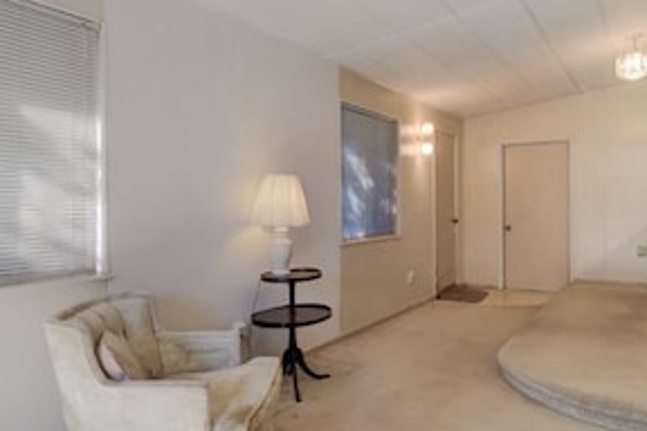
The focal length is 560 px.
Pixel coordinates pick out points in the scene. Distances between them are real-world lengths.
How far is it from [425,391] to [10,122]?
284 centimetres

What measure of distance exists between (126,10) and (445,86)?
151 inches

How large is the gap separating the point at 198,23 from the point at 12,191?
1.54 m

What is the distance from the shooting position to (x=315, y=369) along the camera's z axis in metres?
4.06

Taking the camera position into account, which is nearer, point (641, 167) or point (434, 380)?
point (434, 380)

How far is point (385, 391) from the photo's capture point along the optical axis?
11.9 ft

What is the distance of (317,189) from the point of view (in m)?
4.54

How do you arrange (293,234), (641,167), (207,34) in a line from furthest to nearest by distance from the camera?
(641,167) → (293,234) → (207,34)

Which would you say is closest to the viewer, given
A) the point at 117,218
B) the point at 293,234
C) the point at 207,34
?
the point at 117,218

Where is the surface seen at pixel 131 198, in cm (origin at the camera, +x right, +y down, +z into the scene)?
(-103, -8, 292)

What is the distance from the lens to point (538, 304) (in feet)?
21.7

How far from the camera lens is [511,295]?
727 cm

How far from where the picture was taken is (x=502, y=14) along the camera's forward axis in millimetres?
4046

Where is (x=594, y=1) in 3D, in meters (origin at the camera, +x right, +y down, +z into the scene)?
(1.87, -1.49, 4.05)

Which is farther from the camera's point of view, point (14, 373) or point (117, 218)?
point (117, 218)

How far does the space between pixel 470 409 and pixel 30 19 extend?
311 cm

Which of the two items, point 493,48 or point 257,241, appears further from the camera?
point 493,48

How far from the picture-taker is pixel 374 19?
3.83 meters

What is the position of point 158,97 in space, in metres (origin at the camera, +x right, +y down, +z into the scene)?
(-0.93, -0.65, 3.08)

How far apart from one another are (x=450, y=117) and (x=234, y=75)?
14.6ft

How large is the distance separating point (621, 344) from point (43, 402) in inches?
148

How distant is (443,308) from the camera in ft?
20.8

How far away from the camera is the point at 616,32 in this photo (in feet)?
16.0
